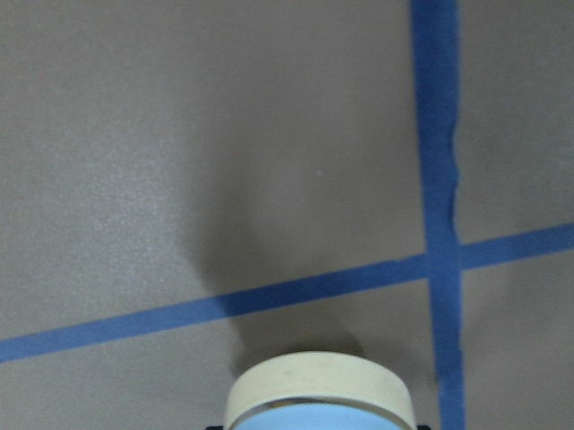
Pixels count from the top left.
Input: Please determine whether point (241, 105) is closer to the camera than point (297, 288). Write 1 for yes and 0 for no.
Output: 1
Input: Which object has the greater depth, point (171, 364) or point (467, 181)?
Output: Point (171, 364).
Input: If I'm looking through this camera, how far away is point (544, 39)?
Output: 11.1 cm.
